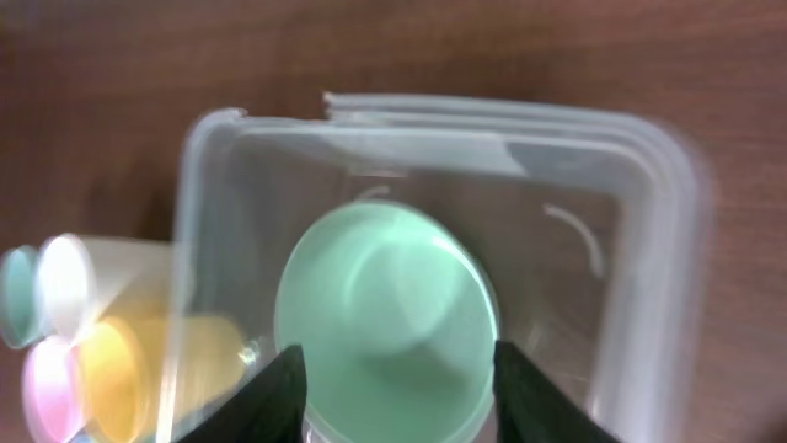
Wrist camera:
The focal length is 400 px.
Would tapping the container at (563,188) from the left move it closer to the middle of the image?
no

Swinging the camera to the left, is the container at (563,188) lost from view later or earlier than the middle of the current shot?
earlier

